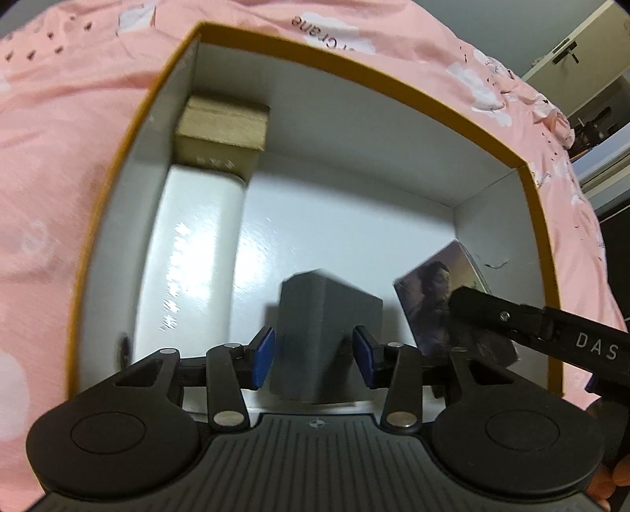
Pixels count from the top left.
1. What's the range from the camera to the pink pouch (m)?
This image doesn't seem to have a pink pouch in it.
2. Find a gold box and give the pixel.
(223, 126)
3. From this vantage point, how far off is the long white box (m)?
0.171 metres
4. Who's closer to the camera, the spot at pixel (114, 333) or the spot at pixel (466, 305)?
the spot at pixel (114, 333)
5. At which pixel can you see a dark grey box, and how far away, in m?
(323, 335), 0.132 metres
6. What's nearer the camera in this picture, the spot at pixel (382, 78) or the spot at pixel (416, 115)?
the spot at pixel (382, 78)
